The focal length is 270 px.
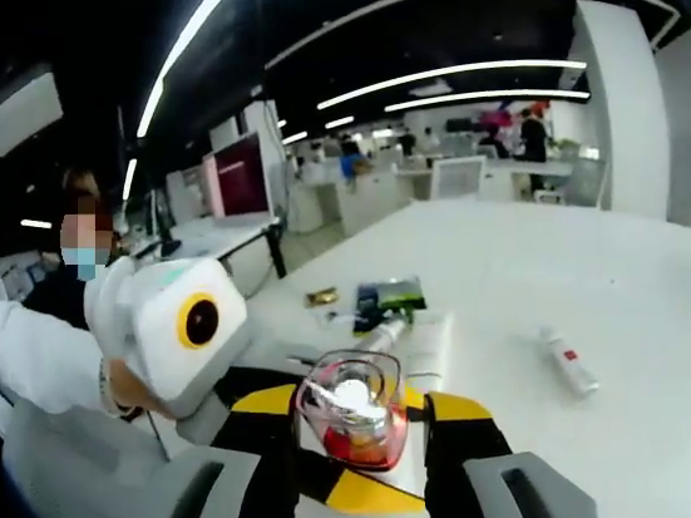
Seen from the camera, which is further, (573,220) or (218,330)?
(573,220)

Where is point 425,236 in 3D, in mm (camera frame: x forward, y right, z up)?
(706, 220, 63)

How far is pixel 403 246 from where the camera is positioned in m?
0.67

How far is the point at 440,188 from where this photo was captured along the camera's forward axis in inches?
66.61

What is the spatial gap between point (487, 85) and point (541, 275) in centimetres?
499.3

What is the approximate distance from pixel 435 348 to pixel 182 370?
0.27 m

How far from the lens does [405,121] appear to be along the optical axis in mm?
4322

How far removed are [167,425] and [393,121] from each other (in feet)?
16.73

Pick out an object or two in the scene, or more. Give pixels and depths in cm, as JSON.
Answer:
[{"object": "small red-and-white tube", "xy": [567, 360], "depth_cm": 19.3}]

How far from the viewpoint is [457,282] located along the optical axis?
17.74 inches

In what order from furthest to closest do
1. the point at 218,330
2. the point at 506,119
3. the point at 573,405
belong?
the point at 506,119
the point at 573,405
the point at 218,330

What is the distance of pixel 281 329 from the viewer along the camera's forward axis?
0.44m

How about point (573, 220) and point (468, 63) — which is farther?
point (468, 63)

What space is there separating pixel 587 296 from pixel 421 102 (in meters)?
4.88

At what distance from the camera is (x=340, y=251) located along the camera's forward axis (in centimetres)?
73.3

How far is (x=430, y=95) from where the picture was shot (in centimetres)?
397.8

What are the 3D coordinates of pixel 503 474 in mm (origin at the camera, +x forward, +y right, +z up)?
(39, 37, -52)

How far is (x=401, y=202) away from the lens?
2724 mm
